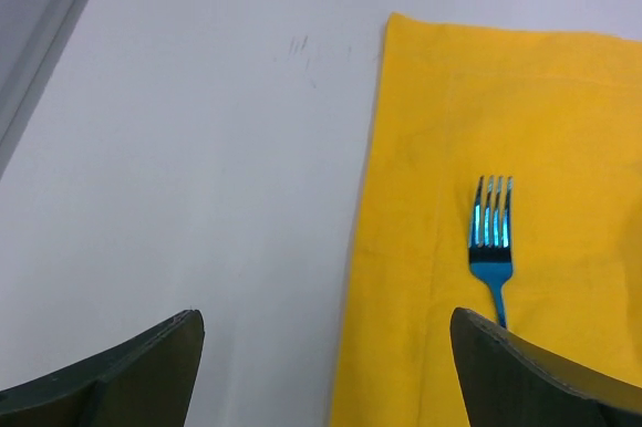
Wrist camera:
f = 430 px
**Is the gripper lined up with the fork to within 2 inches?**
no

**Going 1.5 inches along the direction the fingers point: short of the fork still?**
yes

